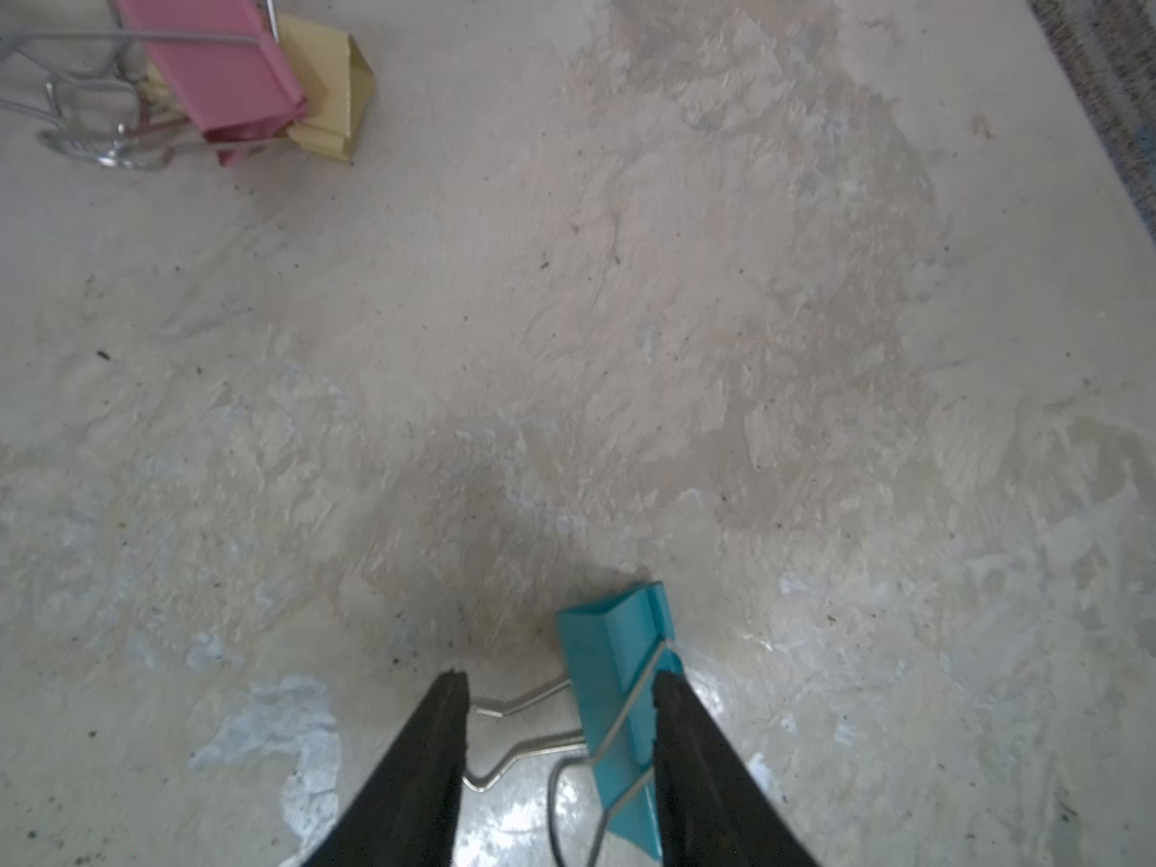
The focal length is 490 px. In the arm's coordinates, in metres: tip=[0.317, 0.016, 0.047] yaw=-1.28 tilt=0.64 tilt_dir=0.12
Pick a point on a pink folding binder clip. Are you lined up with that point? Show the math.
Pink folding binder clip: pixel (238, 92)
Where the gripper would land if lowered vertically: (547, 659)
Offset right in the image ≈ -0.074 m
Offset up in the image ≈ 0.122 m
Image right, in the arm's axes = (cos(yaw), sin(yaw)) = (cos(-1.28), sin(-1.28)) = (0.287, -0.958)
Image up, in the arm's axes = (-sin(yaw), cos(yaw)) = (0.958, 0.287)
Move = offset right × image right + offset up × image up = -0.074 × (0.287, -0.958) + 0.122 × (0.958, 0.287) = (0.096, 0.106) m
Goal = tip + move = (0.317, 0.016) + (0.096, 0.106) = (0.413, 0.122) m
Length of the move = √(0.096² + 0.106²) = 0.143 m
Lined up (within 0.02 m)? 0.143 ≥ 0.02, so no
